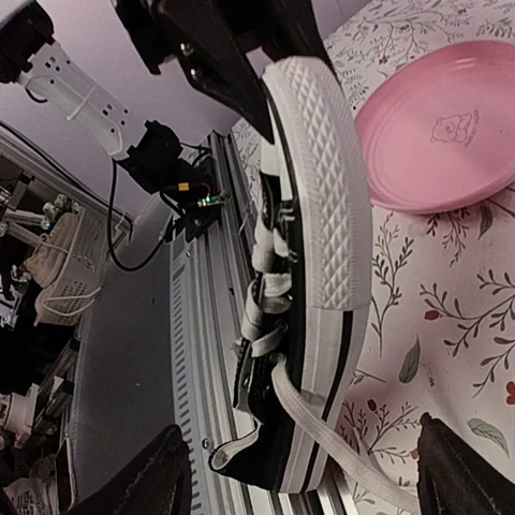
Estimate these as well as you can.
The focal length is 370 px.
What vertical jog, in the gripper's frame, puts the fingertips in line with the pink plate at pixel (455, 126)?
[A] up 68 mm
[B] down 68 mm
[A]
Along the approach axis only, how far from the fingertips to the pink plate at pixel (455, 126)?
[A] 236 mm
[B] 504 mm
[A]
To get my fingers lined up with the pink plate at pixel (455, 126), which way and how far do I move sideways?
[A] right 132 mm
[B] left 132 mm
[A]
